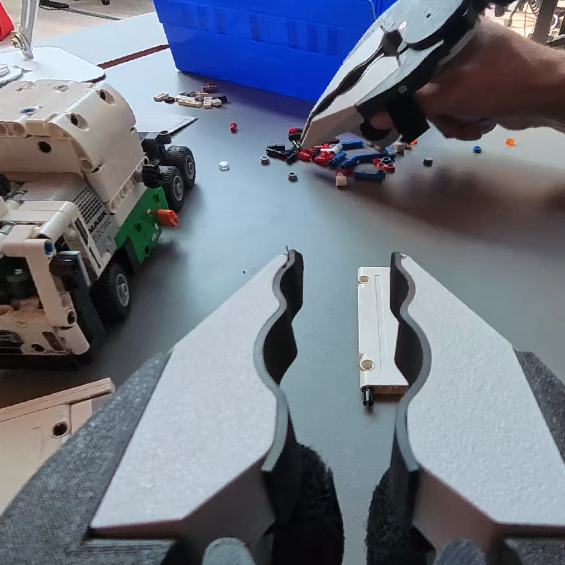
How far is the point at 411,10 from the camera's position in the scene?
315 millimetres

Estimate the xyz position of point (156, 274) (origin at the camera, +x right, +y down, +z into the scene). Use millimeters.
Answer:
(-73, -3, 292)

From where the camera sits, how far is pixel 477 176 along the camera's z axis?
0.359 metres

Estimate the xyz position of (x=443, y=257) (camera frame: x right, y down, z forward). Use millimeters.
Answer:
(108, -16, 283)

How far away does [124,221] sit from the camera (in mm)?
262

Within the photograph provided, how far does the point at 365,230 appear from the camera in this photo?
0.312 meters

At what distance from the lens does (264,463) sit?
0.071m

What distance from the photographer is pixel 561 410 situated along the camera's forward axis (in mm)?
73

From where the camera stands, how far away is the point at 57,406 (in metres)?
0.203

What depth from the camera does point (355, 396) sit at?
0.209 meters

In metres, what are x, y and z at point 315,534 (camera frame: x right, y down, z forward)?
(0.013, 0.091, 0.157)

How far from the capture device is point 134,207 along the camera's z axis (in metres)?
0.272
